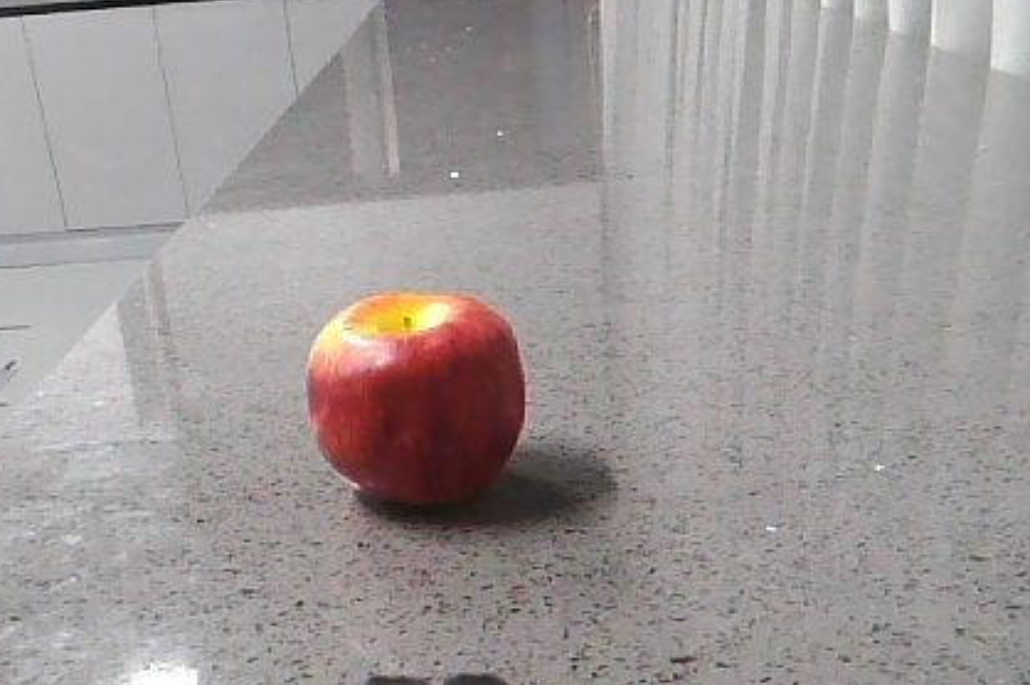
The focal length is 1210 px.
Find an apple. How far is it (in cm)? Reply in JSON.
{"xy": [415, 375], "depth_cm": 37.2}
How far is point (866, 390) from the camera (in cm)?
47.2
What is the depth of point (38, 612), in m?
0.368
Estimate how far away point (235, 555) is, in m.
0.389
